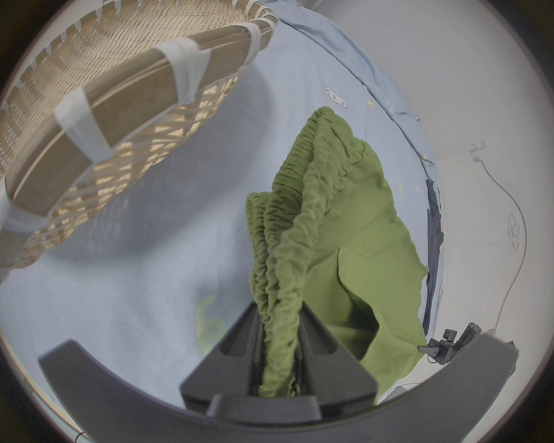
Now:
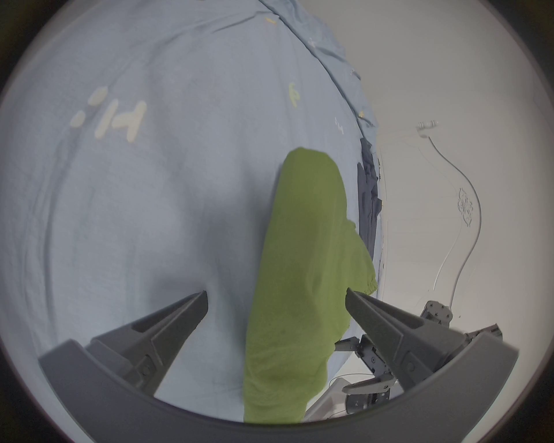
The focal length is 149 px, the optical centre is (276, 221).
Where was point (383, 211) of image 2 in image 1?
[444, 240]
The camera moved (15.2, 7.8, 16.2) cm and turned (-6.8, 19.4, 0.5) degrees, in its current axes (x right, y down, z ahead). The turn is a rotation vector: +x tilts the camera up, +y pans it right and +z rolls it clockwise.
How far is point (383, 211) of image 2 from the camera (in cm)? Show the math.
Same point in image 1: (444, 240)
Lens distortion: too large to triangulate
Depth ≈ 83.3 cm
